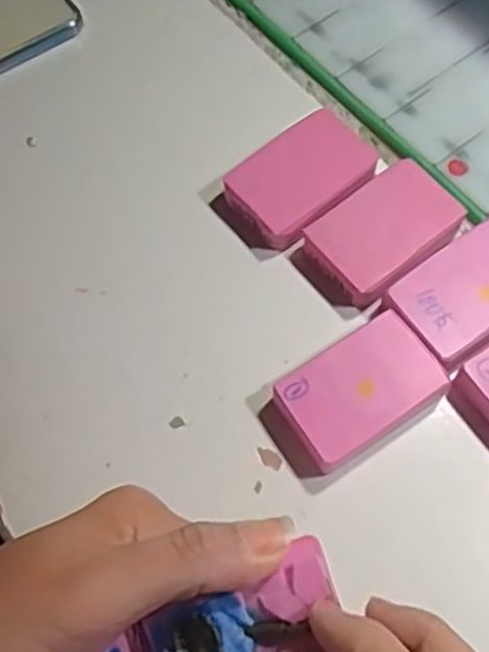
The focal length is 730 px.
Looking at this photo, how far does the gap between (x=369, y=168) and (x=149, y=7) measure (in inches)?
7.10

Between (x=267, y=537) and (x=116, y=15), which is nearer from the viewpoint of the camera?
(x=267, y=537)

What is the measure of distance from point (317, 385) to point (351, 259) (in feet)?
0.21

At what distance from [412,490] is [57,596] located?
0.17 m

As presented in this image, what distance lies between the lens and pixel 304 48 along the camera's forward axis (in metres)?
0.41

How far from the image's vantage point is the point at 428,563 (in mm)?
305

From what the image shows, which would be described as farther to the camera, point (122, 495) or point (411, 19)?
point (411, 19)

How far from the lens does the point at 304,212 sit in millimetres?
354

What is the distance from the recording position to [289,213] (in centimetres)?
35.3

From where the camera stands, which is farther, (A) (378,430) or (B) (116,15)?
(B) (116,15)

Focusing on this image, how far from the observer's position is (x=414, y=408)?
31.4 centimetres

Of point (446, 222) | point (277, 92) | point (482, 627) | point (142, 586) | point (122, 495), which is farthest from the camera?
point (277, 92)

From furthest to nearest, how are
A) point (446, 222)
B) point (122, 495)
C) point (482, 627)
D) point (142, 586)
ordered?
point (446, 222) → point (482, 627) → point (122, 495) → point (142, 586)

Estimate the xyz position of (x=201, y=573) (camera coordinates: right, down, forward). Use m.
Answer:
(-0.012, 0.071, 0.216)

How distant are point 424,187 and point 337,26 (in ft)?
0.41

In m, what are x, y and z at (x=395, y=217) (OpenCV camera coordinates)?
(0.073, -0.052, 0.349)

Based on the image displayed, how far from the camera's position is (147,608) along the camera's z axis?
215 millimetres

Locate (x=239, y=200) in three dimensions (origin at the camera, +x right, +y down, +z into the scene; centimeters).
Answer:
(-0.2, -6.2, 35.9)

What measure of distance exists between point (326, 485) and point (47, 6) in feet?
1.03

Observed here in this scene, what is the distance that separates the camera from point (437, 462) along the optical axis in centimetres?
32.2

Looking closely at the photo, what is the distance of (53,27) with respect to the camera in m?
0.42

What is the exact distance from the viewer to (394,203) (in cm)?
35.3

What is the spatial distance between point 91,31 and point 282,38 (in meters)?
0.11
